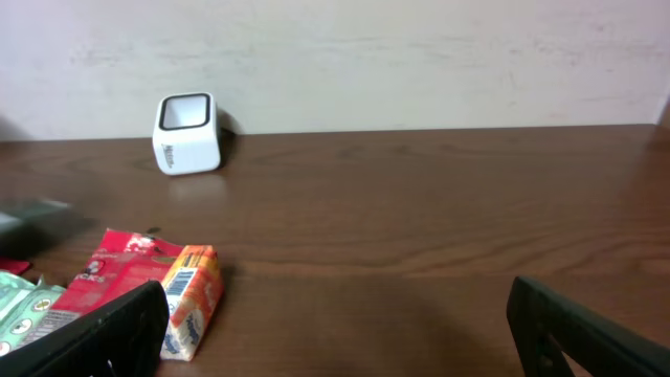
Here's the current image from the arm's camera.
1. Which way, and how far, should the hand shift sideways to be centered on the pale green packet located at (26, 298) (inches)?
left 9.9 in
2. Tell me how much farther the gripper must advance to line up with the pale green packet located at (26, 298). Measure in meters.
~0.139 m
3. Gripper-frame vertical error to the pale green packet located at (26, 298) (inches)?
down 5.0 in
